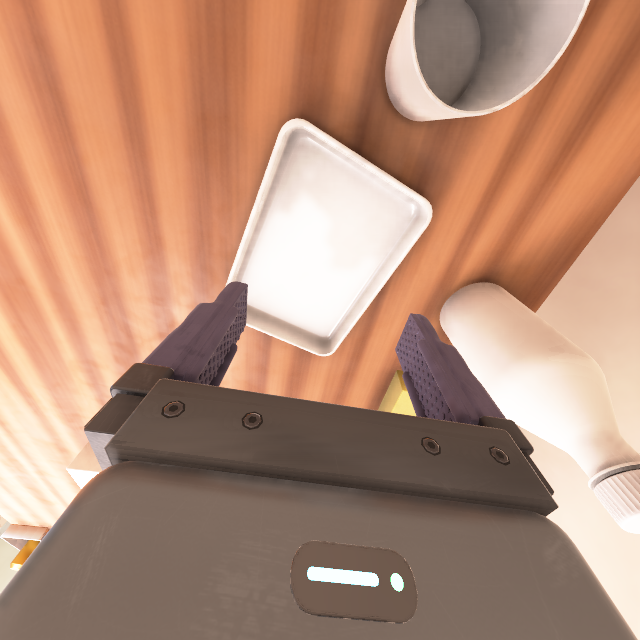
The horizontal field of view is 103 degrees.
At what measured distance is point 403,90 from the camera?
0.469ft

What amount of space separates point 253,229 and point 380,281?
0.12 metres

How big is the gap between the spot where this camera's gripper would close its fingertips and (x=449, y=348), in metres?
0.07

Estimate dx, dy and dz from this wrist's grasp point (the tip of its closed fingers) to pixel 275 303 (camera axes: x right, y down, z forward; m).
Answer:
(-0.052, -0.017, 0.121)

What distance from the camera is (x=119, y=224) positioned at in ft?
0.78

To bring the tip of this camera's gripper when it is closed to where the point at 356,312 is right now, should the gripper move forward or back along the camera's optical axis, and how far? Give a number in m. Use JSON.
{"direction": "forward", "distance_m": 0.104}

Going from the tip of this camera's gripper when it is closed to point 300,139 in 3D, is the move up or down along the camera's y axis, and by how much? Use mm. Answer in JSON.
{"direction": "up", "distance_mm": 137}

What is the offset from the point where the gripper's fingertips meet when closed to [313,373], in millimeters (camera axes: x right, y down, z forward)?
(-12, 72, 183)

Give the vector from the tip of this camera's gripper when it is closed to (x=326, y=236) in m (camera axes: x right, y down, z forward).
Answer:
(0.002, -0.076, 0.080)

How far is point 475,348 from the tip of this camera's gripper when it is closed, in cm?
13.9

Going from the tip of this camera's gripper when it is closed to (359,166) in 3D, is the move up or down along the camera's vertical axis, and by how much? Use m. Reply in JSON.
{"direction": "up", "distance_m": 0.120}

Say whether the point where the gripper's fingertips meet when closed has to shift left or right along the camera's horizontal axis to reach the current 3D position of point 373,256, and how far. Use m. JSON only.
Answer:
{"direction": "right", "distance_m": 0.047}

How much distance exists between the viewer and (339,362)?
1.063 ft

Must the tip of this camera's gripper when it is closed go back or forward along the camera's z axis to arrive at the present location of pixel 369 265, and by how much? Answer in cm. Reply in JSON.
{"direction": "forward", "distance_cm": 9.4}

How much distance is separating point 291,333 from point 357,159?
0.576 feet

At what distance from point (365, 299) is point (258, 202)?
0.421 feet

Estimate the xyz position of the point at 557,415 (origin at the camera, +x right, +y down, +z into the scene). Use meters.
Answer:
(0.144, 0.058, 0.153)

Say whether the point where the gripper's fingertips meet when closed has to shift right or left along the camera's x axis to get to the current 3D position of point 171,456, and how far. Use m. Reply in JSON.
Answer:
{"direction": "left", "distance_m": 0.032}

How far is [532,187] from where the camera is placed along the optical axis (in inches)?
8.28

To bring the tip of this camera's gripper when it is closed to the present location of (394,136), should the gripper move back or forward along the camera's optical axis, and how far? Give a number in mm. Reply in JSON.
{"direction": "forward", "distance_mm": 41}
